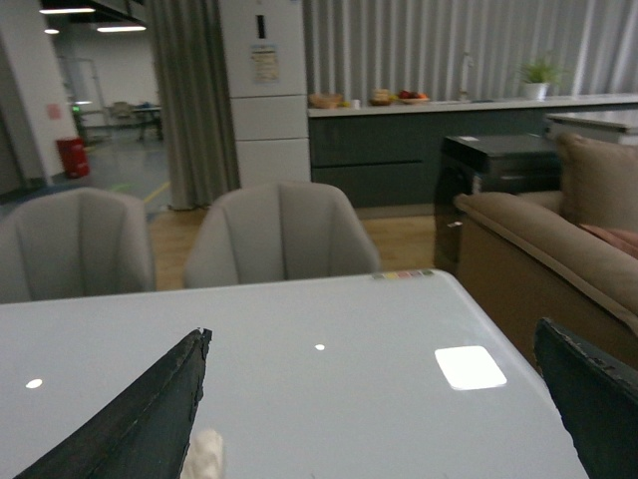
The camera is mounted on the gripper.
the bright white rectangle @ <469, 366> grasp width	0.083 m
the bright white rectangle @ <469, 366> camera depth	0.600 m
